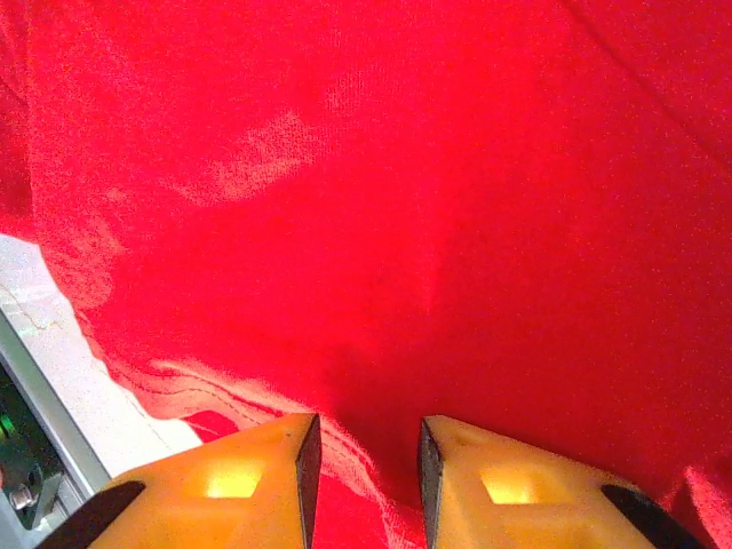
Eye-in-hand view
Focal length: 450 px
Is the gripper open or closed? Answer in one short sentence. The gripper is open, with a gap between its fingers.
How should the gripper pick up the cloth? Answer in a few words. Pinch it gently by the edge.
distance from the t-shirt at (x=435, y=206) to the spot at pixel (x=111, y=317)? 11 cm
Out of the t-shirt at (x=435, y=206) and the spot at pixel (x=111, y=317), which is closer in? the t-shirt at (x=435, y=206)
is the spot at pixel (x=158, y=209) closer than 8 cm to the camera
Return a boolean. false
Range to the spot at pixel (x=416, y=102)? 8 cm
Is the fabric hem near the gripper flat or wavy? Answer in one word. Wavy
